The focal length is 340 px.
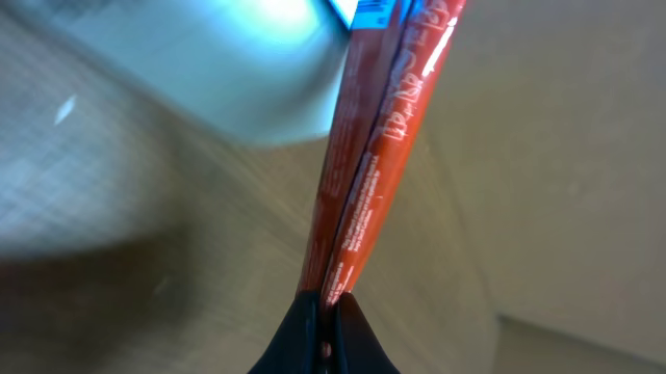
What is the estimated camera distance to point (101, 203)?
0.099 metres

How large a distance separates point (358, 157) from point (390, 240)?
0.180 metres

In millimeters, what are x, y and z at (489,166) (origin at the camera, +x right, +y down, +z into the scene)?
(154, -18, 325)

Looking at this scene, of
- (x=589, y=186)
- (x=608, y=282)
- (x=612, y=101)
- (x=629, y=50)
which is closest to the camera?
(x=629, y=50)

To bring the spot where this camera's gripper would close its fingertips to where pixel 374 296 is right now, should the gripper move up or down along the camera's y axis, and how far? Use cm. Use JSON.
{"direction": "down", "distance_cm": 4.2}

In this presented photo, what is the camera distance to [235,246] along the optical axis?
138 mm

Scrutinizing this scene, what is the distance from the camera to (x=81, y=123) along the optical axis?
9.3 centimetres

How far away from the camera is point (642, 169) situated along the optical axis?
253 mm

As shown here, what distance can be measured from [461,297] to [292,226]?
12.41 inches

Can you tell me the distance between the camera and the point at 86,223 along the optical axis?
0.097m

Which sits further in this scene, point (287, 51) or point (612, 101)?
point (612, 101)

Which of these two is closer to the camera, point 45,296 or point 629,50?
point 45,296

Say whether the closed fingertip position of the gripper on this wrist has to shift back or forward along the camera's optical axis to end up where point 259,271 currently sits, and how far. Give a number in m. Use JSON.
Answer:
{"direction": "forward", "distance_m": 0.055}

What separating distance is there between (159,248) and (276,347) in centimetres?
7.0

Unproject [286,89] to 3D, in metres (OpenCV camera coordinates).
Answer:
(-0.013, -0.028, 0.100)

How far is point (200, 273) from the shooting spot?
0.127 m

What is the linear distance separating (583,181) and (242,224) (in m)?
0.295

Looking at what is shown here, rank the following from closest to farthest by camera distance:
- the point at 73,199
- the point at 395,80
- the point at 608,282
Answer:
the point at 395,80 → the point at 73,199 → the point at 608,282

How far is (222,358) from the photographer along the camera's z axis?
0.455 feet

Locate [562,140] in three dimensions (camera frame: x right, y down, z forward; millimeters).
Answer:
(183, -35, 263)

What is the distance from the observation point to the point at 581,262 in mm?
388

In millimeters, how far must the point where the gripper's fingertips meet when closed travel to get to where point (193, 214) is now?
62

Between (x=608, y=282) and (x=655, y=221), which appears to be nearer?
(x=655, y=221)

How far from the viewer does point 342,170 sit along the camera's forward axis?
79mm

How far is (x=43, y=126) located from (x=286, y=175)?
0.295ft

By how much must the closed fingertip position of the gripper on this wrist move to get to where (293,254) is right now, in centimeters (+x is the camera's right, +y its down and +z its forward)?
(-1.8, -0.1, 7.2)
